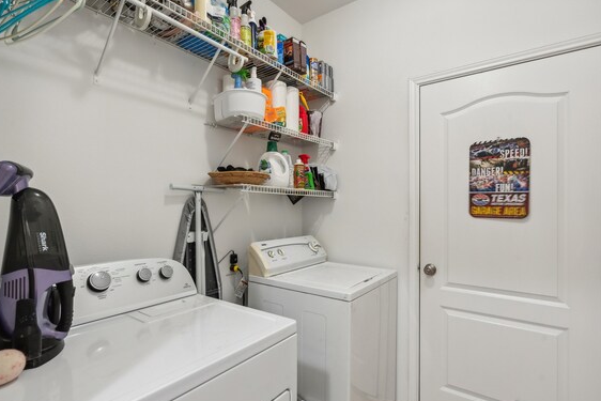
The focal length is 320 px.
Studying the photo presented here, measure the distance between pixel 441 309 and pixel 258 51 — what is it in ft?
6.14

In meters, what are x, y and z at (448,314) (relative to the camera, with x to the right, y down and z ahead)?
(0.90, 0.70, 1.97)

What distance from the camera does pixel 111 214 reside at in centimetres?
141

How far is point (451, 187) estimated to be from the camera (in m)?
1.97

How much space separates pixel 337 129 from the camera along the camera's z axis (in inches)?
95.7

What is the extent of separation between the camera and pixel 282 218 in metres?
2.41

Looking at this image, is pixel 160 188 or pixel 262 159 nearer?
pixel 160 188

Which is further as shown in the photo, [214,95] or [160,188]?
[214,95]

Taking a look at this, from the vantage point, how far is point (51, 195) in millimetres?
1225

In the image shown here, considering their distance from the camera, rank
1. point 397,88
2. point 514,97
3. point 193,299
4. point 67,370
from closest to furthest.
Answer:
point 67,370 → point 193,299 → point 514,97 → point 397,88

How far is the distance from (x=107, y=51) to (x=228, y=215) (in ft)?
3.37

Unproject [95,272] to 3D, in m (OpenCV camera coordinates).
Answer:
(-0.78, 0.27, 1.20)

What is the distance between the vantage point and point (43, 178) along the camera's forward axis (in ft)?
3.96

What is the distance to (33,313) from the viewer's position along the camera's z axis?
84 centimetres

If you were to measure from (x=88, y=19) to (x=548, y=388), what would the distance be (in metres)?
2.83

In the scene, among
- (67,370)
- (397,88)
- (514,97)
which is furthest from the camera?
(397,88)

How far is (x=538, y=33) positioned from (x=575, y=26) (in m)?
0.15

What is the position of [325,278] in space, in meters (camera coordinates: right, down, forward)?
(0.14, 0.45, 1.86)

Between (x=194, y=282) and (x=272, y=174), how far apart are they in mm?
737

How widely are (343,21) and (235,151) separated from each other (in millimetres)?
1328

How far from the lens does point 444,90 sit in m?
2.00

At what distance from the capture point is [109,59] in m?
1.41
